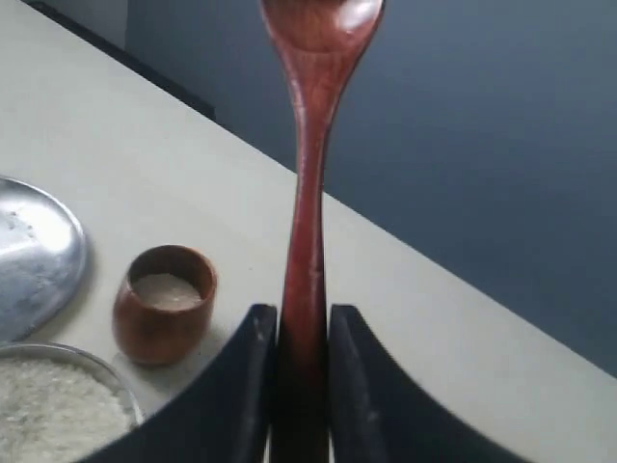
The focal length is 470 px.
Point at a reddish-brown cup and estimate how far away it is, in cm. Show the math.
Location: (152, 337)
Edge pixels: (151, 364), (175, 245)
Size in pixels = sqrt((175 - 151)^2 + (364 - 245)^2) = 121 px
Actual size ≈ 9.2 cm
Distance = focal length * actual size / size in pixels = 470 * 9.2 / 121 = 35.7 cm
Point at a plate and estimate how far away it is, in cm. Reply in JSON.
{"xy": [43, 250], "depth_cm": 42.2}
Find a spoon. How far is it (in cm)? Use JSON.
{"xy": [322, 38], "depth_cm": 13.4}
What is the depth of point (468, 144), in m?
0.759
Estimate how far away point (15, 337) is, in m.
0.354
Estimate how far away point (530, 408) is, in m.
0.483
